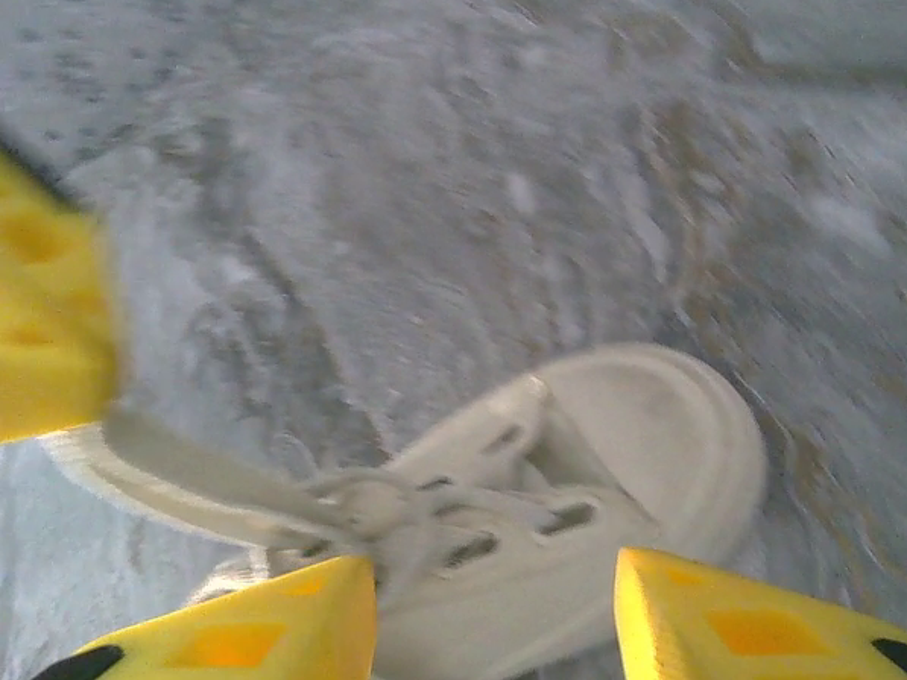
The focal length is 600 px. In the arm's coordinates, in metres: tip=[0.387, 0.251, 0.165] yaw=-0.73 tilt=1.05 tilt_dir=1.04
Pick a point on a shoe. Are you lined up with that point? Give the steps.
Shoe: pixel (494, 525)
Spot straight below the gripper: (629, 664)
Gap right in the image ≈ -0.027 m
Gap up in the image ≈ 0.033 m
Image right, in the arm's axes = (cos(yaw), sin(yaw)) = (cos(-0.73), sin(-0.73)) = (0.745, -0.667)
Image up, in the arm's axes = (-sin(yaw), cos(yaw)) = (0.667, 0.745)
Move = gap right × image right + gap up × image up = -0.027 × (0.745, -0.667) + 0.033 × (0.667, 0.745) = (0.002, 0.043) m
New position = tip + move = (0.387, 0.251) + (0.002, 0.043) = (0.389, 0.294) m
Length of the move = √(0.002² + 0.043²) = 0.043 m
Lined up (within 0.02 m)? 0.043 ≥ 0.02, so no
